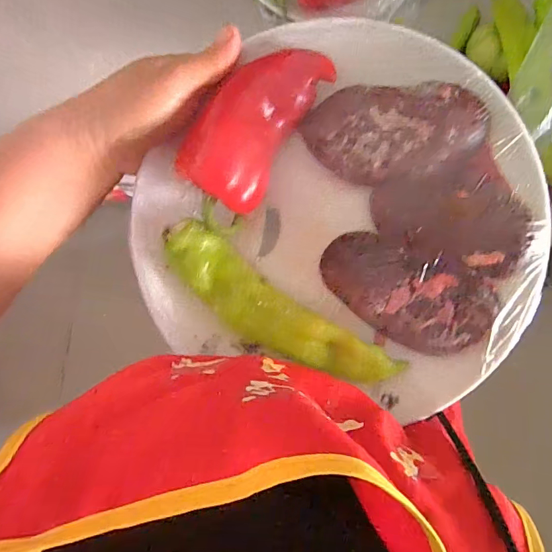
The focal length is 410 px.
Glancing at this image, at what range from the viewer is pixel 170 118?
0.25 m

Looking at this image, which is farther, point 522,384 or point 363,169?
point 522,384

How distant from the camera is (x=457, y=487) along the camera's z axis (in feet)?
0.67

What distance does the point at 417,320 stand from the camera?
0.853 feet

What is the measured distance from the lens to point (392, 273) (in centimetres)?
25.9

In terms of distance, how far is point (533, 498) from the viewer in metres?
0.61

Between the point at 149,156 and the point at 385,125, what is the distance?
0.16m

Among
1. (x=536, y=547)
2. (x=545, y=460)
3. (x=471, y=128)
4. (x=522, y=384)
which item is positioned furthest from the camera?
(x=522, y=384)

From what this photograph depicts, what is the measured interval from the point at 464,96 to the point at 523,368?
1.956 feet

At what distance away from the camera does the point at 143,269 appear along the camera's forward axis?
28.1cm

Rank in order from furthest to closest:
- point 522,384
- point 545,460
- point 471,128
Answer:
point 522,384
point 545,460
point 471,128

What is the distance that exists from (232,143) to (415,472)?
8.13 inches

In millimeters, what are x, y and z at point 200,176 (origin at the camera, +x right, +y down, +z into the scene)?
(-44, -59, 244)

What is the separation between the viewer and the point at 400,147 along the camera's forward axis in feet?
0.83

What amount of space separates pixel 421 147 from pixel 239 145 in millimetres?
115

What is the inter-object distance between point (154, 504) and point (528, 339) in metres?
0.71

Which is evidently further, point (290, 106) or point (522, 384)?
point (522, 384)

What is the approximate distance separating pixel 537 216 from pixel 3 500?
0.30m

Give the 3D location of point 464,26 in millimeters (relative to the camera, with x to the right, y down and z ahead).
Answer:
(220, -293, 438)

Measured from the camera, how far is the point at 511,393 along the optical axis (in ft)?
2.22

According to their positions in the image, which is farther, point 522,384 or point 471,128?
point 522,384

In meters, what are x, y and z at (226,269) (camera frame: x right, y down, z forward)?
(-0.032, -0.006, 0.277)

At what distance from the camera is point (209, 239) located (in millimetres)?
275
